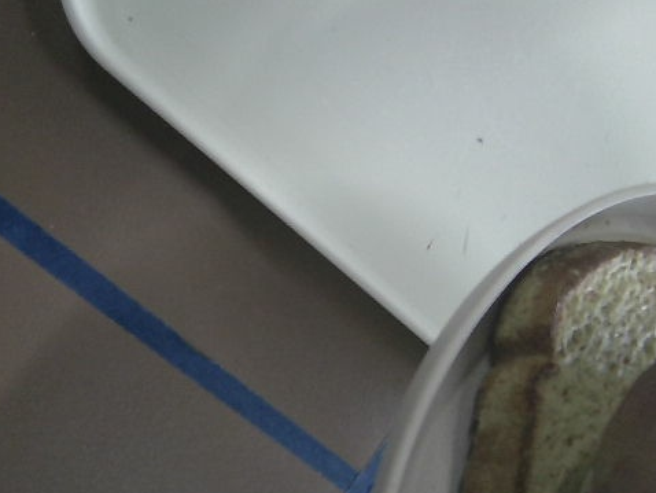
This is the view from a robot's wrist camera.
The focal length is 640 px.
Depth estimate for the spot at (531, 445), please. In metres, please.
0.157 metres
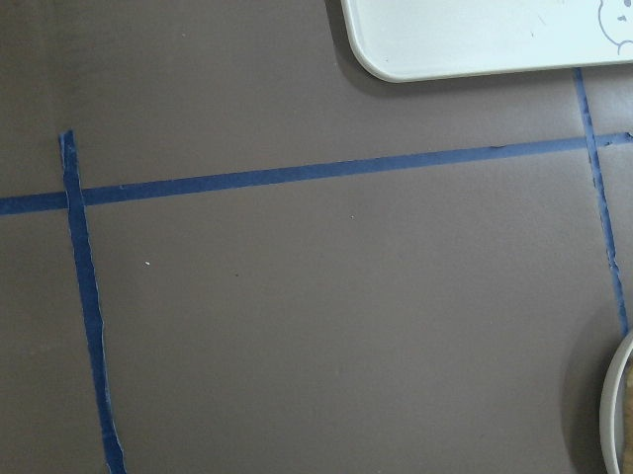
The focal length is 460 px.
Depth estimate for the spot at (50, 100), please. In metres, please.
0.264 metres
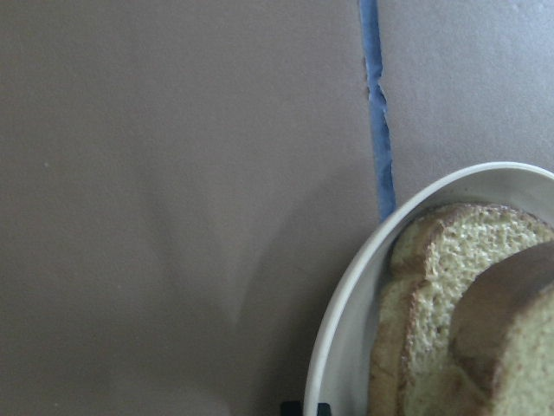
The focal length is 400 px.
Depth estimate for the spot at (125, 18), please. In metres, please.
0.138 metres
